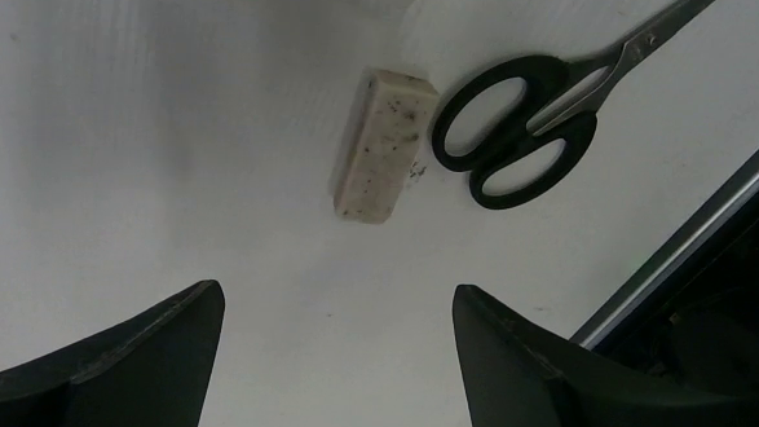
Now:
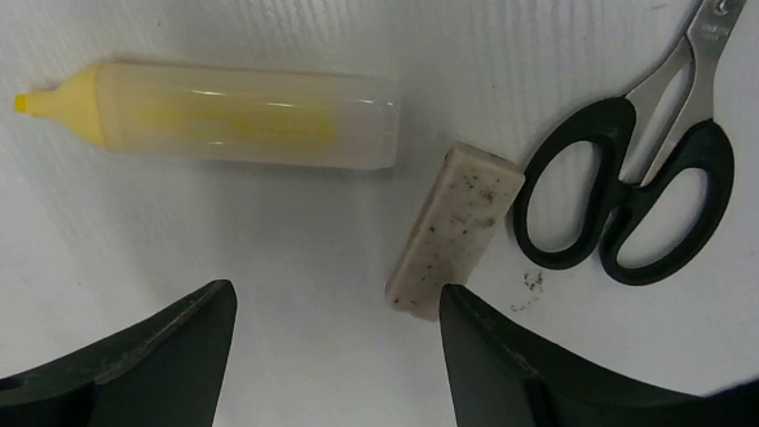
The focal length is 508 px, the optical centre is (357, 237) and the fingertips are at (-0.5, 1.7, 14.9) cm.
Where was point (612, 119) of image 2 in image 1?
[552, 75]
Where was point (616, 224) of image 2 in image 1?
[501, 154]
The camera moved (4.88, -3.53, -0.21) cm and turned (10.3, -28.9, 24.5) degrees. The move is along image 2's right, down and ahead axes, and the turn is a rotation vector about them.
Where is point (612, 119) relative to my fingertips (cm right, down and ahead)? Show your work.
Match in image 1: (552, 75)
Lens distortion: small
With the camera's turn undone = (552, 75) rotated by (-10.3, 28.9, -24.5) degrees = (807, -17)
Disparity in x = 807 - 612 = 195 px
Pixels from centre = 807 - 357 = 450 px
Depth = (focal length * move right - pixels from centre * move ahead) / disparity = (508 * 4.88 - 450 * (-0.21)) / 195 = (2479.04 - (-94.5)) / 195 = 2573.54 / 195 = 13.2 cm
Right of the camera = (x - centre x) * depth / focal length = (612 - 357) * 13.2 / 508 = 6.6 cm
Down from the camera = (y - centre y) * depth / focal length = (119 - 237) * 13.2 / 508 = -3.1 cm
From the fingertips = (right, down, depth) - fingertips = (6.6, -3.1, 13.2) - (-0.5, 1.7, 14.9) = (7.1, -4.8, -1.7) cm
Would the fingertips close on that exact spot? no
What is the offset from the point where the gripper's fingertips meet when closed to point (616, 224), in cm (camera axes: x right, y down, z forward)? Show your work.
Match in image 1: (501, 154)
Lens distortion: small
With the camera's turn undone = (501, 154) rotated by (-10.3, 28.9, -24.5) degrees = (790, 102)
Disparity in x = 790 - 616 = 174 px
Pixels from centre = 790 - 357 = 433 px
Depth = (focal length * move right - pixels from centre * move ahead) / disparity = (508 * 4.88 - 433 * (-0.21)) / 174 = (2479.04 - (-90.93)) / 174 = 2569.97 / 174 = 14.8 cm
Right of the camera = (x - centre x) * depth / focal length = (616 - 357) * 14.8 / 508 = 7.5 cm
Down from the camera = (y - centre y) * depth / focal length = (224 - 237) * 14.8 / 508 = -0.4 cm
From the fingertips = (right, down, depth) - fingertips = (7.5, -0.4, 14.8) - (-0.5, 1.7, 14.9) = (8.0, -2.1, -0.1) cm
Would the fingertips close on that exact spot? no
